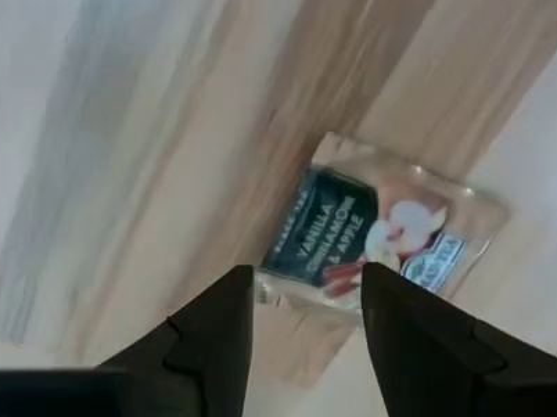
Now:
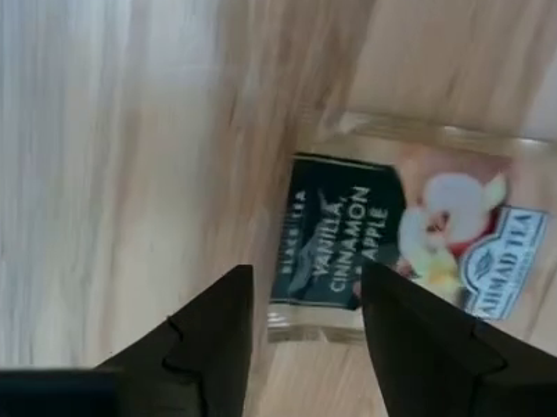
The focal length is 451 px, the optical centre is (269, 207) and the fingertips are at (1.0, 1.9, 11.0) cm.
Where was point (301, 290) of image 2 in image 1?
[284, 266]
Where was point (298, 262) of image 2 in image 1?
[288, 244]
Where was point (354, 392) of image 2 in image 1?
[298, 349]
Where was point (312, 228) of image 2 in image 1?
[306, 220]
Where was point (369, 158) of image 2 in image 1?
[361, 178]
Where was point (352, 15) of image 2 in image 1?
[374, 77]
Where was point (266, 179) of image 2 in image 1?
[281, 177]
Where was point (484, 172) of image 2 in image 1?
[433, 205]
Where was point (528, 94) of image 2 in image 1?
[476, 155]
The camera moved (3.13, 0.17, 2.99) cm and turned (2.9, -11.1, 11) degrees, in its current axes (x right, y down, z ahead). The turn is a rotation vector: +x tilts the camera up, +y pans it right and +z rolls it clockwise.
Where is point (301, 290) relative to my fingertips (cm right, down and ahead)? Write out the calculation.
In image 1: (284, 266)
Lens distortion: small
Without the rotation = (284, 266) rotated by (-2.9, 11.1, -11) degrees = (387, 279)
Shift in x = 387 − 301 = 86 px
Pixels from centre = 387 − 269 = 118 px
Depth = (focal length × move right − pixels from centre × move ahead) / shift = (451 × 3.13 − 118 × 2.99) / 86 = (1411.63 − 352.82) / 86 = 1058.81 / 86 = 12.3 cm
Right of the camera = (x − centre x) × depth / focal length = (301 − 269) × 12.3 / 451 = 0.9 cm
Down from the camera = (y − centre y) × depth / focal length = (290 − 207) × 12.3 / 451 = 2.3 cm
From the fingertips = (right, down, depth) − fingertips = (0.9, 2.3, 12.3) − (1.0, 1.9, 11.0) = (-0.1, 0.4, 1.3) cm
Between the fingers? maybe
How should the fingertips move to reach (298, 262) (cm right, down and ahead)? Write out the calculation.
In image 1: (288, 244)
Lens distortion: small
Without the rotation = (288, 244) rotated by (-2.9, 11.1, -11) degrees = (386, 255)
Shift in x = 386 − 298 = 88 px
Pixels from centre = 386 − 269 = 117 px
Depth = (focal length × move right − pixels from centre × move ahead) / shift = (451 × 3.13 − 117 × 2.99) / 88 = (1411.63 − 349.83) / 88 = 1061.8 / 88 = 12.1 cm
Right of the camera = (x − centre x) × depth / focal length = (298 − 269) × 12.1 / 451 = 0.8 cm
Down from the camera = (y − centre y) × depth / focal length = (262 − 207) × 12.1 / 451 = 1.5 cm
From the fingertips = (right, down, depth) − fingertips = (0.8, 1.5, 12.1) − (1.0, 1.9, 11.0) = (-0.2, -0.4, 1.1) cm
Between the fingers? maybe
